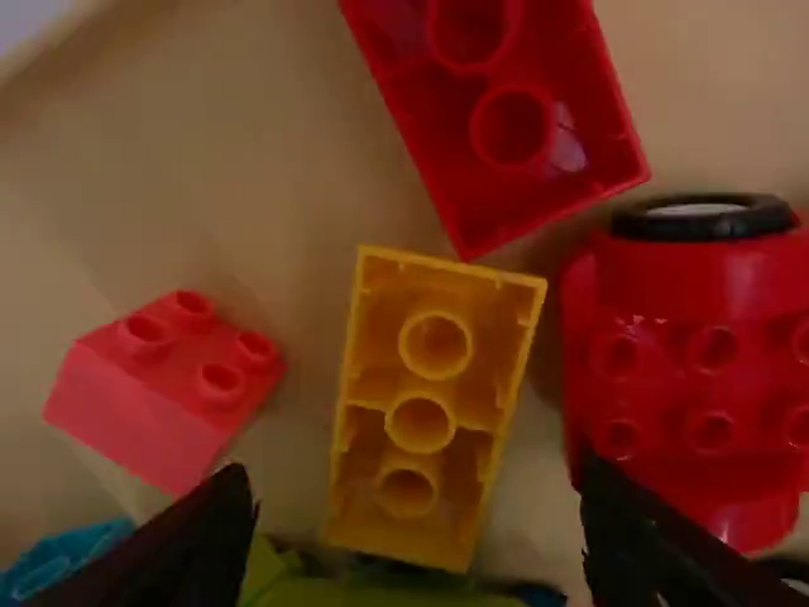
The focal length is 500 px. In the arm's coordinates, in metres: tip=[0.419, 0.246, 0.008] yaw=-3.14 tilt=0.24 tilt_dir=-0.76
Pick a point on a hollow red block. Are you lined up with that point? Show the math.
Hollow red block: pixel (512, 120)
Spot straight below the gripper: (418, 484)
Gap right in the image ~ 0.014 m
Gap up in the image ~ 0.066 m
Image right, in the arm's axes = (cos(yaw), sin(yaw)) = (cos(-3.14), sin(-3.14)) = (-1.000, -0.002)
Image up, in the arm's axes = (-sin(yaw), cos(yaw)) = (0.002, -1.000)
Move = gap right * image right + gap up * image up = 0.014 * (-1.000, -0.002) + 0.066 * (0.002, -1.000) = (-0.014, -0.066) m
New position = tip + move = (0.419, 0.246) + (-0.014, -0.066) = (0.405, 0.180) m
Length of the move = sqrt((-0.014)**2 + (-0.066)**2) = 0.067 m
Lined up (within 0.02 m)? 0.067 >= 0.02, so no
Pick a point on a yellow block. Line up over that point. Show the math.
Yellow block: pixel (436, 348)
Spot straight below the gripper: (418, 484)
Gap right in the image ~ 0.002 m
Gap up in the image ~ 0.027 m
Image right, in the arm's axes = (cos(yaw), sin(yaw)) = (cos(-3.14), sin(-3.14)) = (-1.000, -0.002)
Image up, in the arm's axes = (-sin(yaw), cos(yaw)) = (0.002, -1.000)
Move = gap right * image right + gap up * image up = 0.002 * (-1.000, -0.002) + 0.027 * (0.002, -1.000) = (-0.002, -0.027) m
New position = tip + move = (0.419, 0.246) + (-0.002, -0.027) = (0.417, 0.219) m
Length of the move = sqrt((-0.002)**2 + (-0.027)**2) = 0.027 m
Lined up already (within 0.02 m)? 0.027 >= 0.02, so no
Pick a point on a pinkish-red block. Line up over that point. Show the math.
Pinkish-red block: pixel (166, 386)
Spot straight below the gripper: (418, 484)
Gap right in the image ~ -0.045 m
Gap up in the image ~ 0.022 m
Image right, in the arm's axes = (cos(yaw), sin(yaw)) = (cos(-3.14), sin(-3.14)) = (-1.000, -0.002)
Image up, in the arm's axes = (-sin(yaw), cos(yaw)) = (0.002, -1.000)
Move = gap right * image right + gap up * image up = -0.045 * (-1.000, -0.002) + 0.022 * (0.002, -1.000) = (0.045, -0.022) m
New position = tip + move = (0.419, 0.246) + (0.045, -0.022) = (0.464, 0.224) m
Length of the move = sqrt(0.045**2 + (-0.022)**2) = 0.050 m
Lined up already (within 0.02 m)? 0.050 >= 0.02, so no
